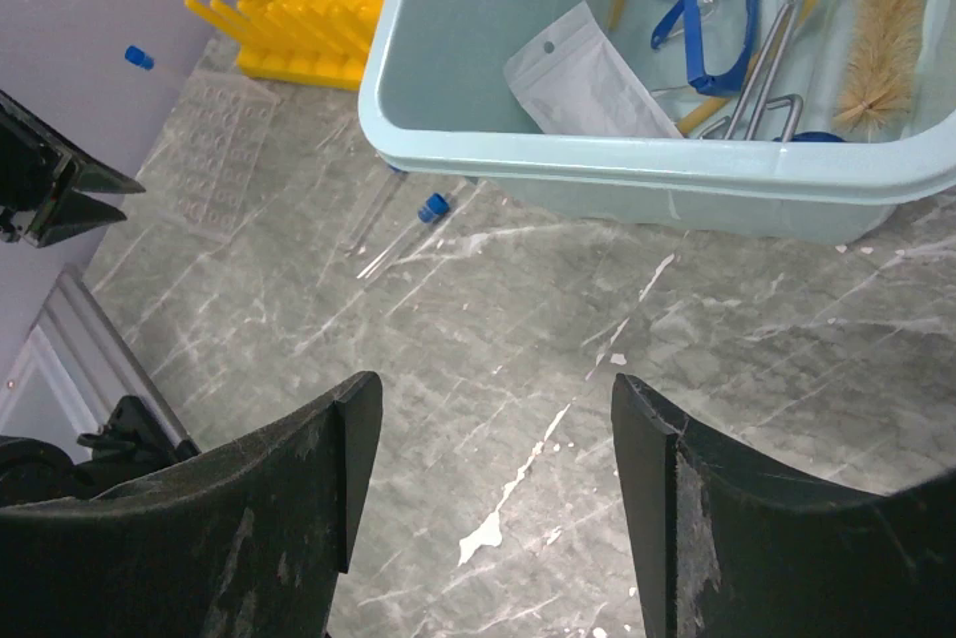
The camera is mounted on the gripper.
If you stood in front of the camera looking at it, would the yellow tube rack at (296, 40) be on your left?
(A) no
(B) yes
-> (A) no
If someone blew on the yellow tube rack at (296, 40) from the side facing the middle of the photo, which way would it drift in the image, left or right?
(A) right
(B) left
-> (B) left
